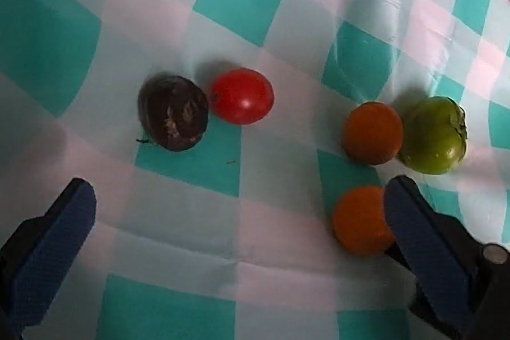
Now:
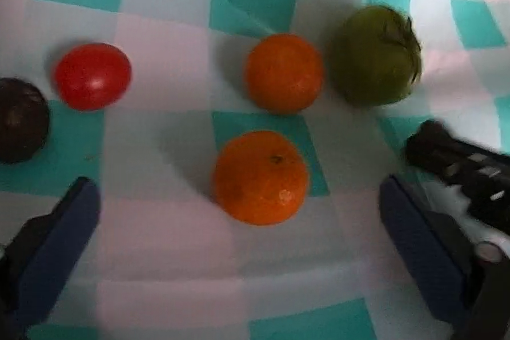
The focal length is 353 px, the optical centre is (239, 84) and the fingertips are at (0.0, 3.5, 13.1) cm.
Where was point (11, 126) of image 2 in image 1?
[186, 121]
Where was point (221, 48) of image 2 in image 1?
[327, 100]
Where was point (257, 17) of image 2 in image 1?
[356, 83]
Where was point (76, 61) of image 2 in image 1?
[236, 80]
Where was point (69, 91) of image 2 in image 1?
[224, 103]
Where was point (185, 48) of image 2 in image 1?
[302, 92]
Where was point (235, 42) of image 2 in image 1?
[337, 98]
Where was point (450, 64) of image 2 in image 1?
[480, 155]
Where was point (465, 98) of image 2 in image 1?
[485, 184]
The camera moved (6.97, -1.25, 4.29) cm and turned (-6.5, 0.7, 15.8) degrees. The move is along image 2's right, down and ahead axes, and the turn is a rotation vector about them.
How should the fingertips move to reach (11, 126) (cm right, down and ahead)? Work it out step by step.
Same point in image 1: (186, 121)
Lens distortion: too large to triangulate
Depth ≈ 12.2 cm
Right of the camera ≈ -9.3 cm
Down from the camera ≈ 1.7 cm
From the fingertips = (right, down, depth) − fingertips = (-9.3, 1.7, 12.2) − (0.0, 3.5, 13.1) = (-9.3, -1.8, -0.9) cm
Between the fingers? no
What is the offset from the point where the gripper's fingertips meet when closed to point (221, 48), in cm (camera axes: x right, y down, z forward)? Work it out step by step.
Same point in image 1: (327, 100)
Lens distortion: small
Without the rotation = (327, 100) rotated by (6.5, -0.7, -15.8) degrees = (318, 36)
Parallax in x = 318 − 221 = 97 px
Pixels from centre = 318 − 239 = 79 px
Depth = (focal length × move right − pixels from centre × move ahead) ÷ parallax = (353 × 6.97 − 79 × 4.29) ÷ 97 = (2460.41 − 338.91) ÷ 97 = 2121.5 ÷ 97 = 21.9 cm
Right of the camera = (x − centre x) × depth ÷ focal length = (221 − 239) × 21.9 ÷ 353 = -1.1 cm
Down from the camera = (y − centre y) × depth ÷ focal length = (48 − 84) × 21.9 ÷ 353 = -2.2 cm
From the fingertips = (right, down, depth) − fingertips = (-1.1, -2.2, 21.9) − (0.0, 3.5, 13.1) = (-1.1, -5.7, 8.8) cm
Between the fingers? no
